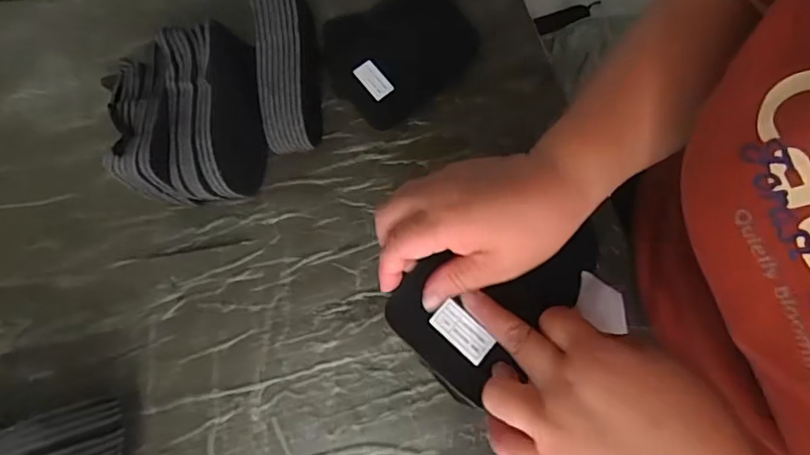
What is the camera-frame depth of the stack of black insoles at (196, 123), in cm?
46.9
